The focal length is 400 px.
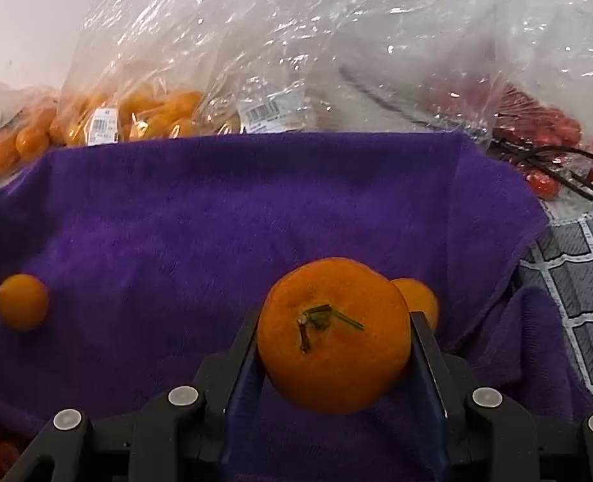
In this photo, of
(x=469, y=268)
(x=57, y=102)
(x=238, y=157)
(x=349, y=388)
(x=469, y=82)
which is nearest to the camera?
(x=349, y=388)

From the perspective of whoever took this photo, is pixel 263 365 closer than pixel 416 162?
Yes

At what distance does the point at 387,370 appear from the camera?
9.2 cm

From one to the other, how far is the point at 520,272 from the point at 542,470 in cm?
10.9

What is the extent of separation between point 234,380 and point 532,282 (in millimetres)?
129

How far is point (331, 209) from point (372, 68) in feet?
0.302

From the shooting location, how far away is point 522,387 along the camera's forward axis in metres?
0.122

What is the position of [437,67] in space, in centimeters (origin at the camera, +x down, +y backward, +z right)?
(-10.4, -21.2, 8.3)

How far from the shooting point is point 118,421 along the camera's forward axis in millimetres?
76

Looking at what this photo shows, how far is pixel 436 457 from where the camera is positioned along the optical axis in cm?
6.8

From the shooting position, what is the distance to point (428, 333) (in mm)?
99

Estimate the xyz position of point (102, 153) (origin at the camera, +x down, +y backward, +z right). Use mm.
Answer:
(-63, -269, -147)

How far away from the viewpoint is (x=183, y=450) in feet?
0.224

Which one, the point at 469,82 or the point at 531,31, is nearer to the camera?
the point at 469,82

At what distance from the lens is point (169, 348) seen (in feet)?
0.591

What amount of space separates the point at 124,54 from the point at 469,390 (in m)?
0.353

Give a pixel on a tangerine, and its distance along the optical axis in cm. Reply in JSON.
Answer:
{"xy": [335, 334], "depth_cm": 9.2}

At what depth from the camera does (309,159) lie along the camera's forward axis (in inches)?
9.75
